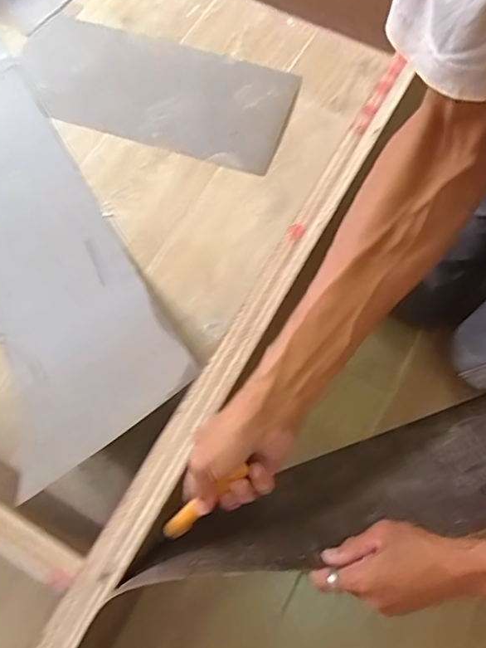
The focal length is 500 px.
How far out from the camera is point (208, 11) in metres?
1.008

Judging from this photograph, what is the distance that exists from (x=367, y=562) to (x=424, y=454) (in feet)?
0.752

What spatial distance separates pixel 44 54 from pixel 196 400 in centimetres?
82.1

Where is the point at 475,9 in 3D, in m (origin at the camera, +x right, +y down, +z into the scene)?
(0.121, -0.163, 0.264)

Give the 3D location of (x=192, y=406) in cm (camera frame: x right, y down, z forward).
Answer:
(-5.1, 8.4, 51.1)

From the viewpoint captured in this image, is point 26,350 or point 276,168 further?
point 276,168

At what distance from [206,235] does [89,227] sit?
194mm

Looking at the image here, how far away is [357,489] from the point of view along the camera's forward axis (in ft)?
1.998

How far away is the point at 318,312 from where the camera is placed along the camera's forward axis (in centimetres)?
39.2

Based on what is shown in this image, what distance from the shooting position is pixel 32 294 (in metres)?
0.781

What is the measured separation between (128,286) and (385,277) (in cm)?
49.7

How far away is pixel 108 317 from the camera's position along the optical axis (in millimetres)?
754

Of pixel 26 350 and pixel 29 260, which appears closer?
pixel 26 350

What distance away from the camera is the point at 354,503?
0.585 metres

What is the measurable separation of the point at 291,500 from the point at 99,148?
670mm

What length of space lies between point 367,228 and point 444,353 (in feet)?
1.421

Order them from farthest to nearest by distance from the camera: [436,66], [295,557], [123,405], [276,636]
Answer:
[276,636] → [123,405] → [295,557] → [436,66]

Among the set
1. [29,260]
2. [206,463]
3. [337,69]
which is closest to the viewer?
[206,463]

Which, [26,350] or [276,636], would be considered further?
[26,350]

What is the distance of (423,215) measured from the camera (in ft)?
1.201

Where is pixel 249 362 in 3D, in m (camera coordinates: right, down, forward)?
(0.007, 0.041, 0.530)

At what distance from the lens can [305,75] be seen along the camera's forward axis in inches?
36.92

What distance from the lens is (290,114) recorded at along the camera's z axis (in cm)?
90.9
